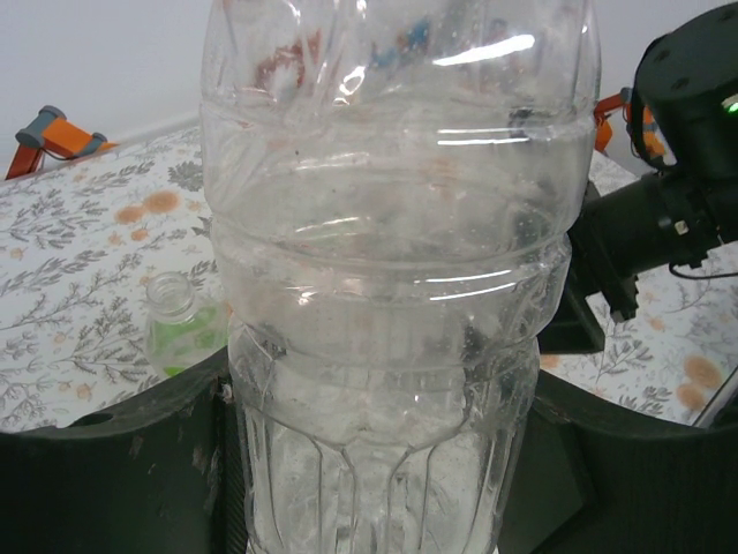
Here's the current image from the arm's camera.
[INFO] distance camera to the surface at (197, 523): 8.4 cm
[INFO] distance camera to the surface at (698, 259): 26.7 cm
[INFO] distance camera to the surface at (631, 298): 28.4 cm
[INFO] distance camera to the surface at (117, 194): 56.8 cm
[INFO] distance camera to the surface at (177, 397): 8.7 cm
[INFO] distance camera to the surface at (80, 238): 51.9 cm
